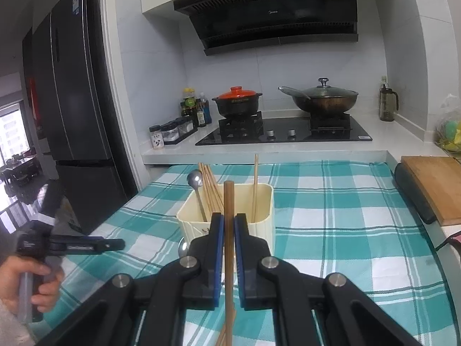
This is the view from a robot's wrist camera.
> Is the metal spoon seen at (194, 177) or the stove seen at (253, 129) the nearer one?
The metal spoon.
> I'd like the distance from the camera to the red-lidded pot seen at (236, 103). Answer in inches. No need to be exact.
38 inches.
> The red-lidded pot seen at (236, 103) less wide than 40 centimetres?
Yep.
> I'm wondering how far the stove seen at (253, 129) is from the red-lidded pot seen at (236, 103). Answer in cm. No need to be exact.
14 centimetres.
